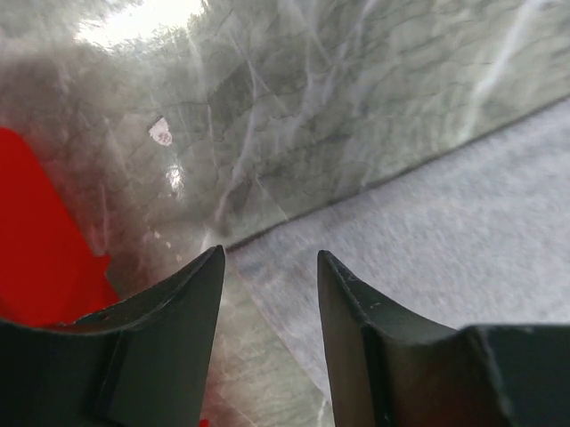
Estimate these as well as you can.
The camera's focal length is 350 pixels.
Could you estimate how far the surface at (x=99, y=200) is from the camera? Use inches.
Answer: 5.7 inches.
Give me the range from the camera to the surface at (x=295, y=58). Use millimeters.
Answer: 122 millimeters.
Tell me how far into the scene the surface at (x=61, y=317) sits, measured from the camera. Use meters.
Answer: 0.115 meters.
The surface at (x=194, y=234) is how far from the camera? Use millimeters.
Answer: 159 millimeters.
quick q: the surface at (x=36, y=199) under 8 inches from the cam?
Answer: Yep.
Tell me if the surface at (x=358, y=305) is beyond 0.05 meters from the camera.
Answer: Yep.
